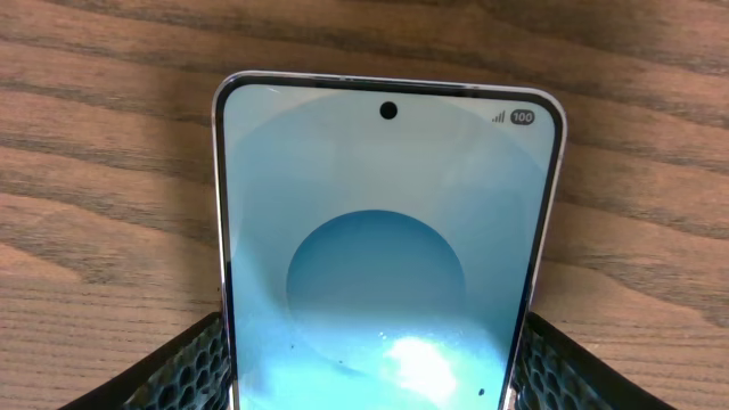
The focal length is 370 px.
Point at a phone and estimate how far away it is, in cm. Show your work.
Location: (385, 175)
Edges: (220, 240), (541, 240)
Apparent size = 541 - 220 = 321 px
Physical size ≈ 6.9 cm
Depth = focal length × physical size / apparent size = 370 × 6.9 / 321 = 8.0 cm
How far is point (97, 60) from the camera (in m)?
0.077
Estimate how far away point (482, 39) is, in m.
0.075
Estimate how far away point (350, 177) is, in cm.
7.5
